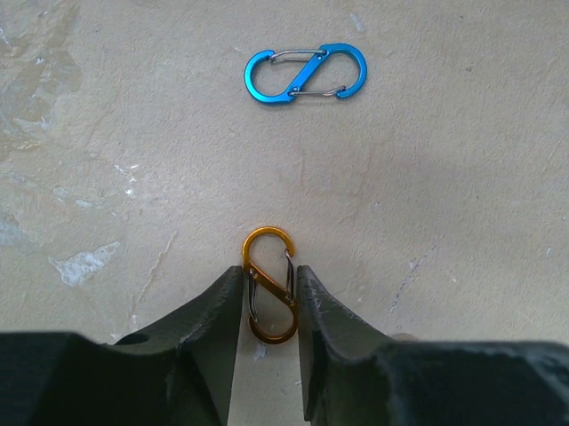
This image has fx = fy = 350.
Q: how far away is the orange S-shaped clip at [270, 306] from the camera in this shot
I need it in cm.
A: 15.4 centimeters
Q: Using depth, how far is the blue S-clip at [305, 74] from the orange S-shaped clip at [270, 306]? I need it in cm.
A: 10.1 centimeters
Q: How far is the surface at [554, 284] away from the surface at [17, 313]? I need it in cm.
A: 24.2 centimeters
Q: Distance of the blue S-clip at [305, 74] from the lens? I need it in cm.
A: 14.4 centimeters
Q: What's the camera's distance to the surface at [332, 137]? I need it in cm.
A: 15.1 centimeters
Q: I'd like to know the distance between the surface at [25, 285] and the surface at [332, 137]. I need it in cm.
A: 15.0 centimeters
